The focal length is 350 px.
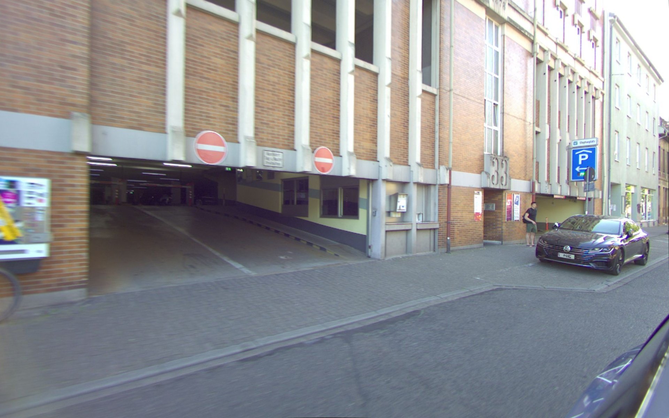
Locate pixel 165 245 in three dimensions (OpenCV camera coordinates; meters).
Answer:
(-4.20, 0.99, 8.82)

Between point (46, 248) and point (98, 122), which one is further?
point (98, 122)

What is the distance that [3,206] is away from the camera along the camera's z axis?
4388 millimetres

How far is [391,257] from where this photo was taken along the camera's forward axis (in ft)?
30.8

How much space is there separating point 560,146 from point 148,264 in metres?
19.0

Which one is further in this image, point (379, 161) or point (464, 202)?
point (464, 202)

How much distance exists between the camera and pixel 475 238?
12.0 m

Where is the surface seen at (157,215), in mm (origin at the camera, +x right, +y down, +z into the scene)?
(-6711, 390, 13442)

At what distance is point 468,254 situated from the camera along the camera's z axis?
1048 centimetres

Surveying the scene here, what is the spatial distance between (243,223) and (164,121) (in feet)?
24.8

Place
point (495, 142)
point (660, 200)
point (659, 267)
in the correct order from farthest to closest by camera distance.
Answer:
1. point (660, 200)
2. point (495, 142)
3. point (659, 267)

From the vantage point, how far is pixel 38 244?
15.1 ft

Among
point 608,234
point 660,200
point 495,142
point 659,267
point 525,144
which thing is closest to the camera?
point 608,234

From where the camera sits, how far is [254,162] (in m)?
6.59

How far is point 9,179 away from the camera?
4375 millimetres

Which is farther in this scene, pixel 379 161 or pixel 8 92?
pixel 379 161

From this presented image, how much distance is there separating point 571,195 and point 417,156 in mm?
14213

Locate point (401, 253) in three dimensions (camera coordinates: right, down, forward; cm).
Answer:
(205, 132, 987)

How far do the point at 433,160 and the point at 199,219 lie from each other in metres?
8.78

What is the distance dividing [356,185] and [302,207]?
2899 millimetres

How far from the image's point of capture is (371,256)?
9344 millimetres

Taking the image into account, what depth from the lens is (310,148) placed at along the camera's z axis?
25.9 ft

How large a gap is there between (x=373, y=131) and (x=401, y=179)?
1.55 metres
